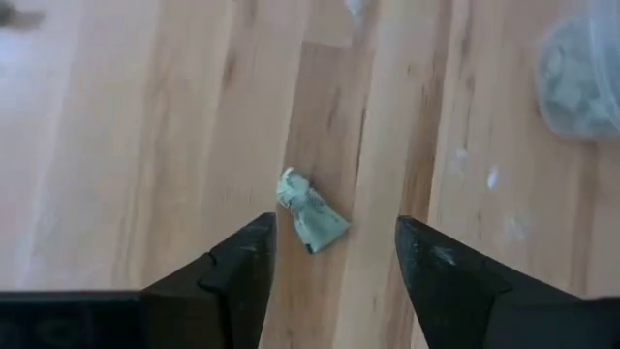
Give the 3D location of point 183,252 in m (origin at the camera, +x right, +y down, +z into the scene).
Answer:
(-0.075, 0.044, 0.183)

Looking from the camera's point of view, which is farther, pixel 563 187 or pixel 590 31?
pixel 563 187

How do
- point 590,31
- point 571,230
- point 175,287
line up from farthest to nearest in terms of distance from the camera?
1. point 571,230
2. point 590,31
3. point 175,287

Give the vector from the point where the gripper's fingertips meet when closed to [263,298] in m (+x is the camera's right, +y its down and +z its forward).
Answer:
(-0.024, 0.016, -0.020)

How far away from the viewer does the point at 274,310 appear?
0.182 m

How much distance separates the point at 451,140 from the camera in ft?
0.631

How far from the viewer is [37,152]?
0.609ft

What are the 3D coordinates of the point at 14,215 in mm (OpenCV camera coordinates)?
(-175, 23, 182)

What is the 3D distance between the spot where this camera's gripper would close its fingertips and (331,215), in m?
0.076

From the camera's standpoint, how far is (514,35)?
0.651 feet

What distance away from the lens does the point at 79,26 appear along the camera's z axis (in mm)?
192

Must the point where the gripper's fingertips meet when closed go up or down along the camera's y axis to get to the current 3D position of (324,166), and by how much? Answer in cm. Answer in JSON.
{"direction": "up", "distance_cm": 2.6}

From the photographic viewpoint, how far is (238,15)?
7.67 inches

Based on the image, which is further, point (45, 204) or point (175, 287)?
point (45, 204)

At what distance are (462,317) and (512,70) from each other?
0.186m

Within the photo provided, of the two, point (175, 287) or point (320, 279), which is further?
point (320, 279)

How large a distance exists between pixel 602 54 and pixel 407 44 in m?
0.099

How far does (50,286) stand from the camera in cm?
18.0

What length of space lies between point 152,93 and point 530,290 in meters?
0.204

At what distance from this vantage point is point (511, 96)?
19.5 centimetres

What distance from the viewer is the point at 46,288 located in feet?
0.589

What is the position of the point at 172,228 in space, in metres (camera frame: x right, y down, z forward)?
(-0.082, 0.030, 0.184)

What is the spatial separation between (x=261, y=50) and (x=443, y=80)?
115 mm

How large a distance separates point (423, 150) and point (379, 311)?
10.0 centimetres

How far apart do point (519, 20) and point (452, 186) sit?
11.7 cm

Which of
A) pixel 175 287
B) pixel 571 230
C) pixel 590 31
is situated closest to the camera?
pixel 175 287

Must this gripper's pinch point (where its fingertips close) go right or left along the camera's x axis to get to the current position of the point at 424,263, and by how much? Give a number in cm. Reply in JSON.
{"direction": "right", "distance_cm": 2.1}
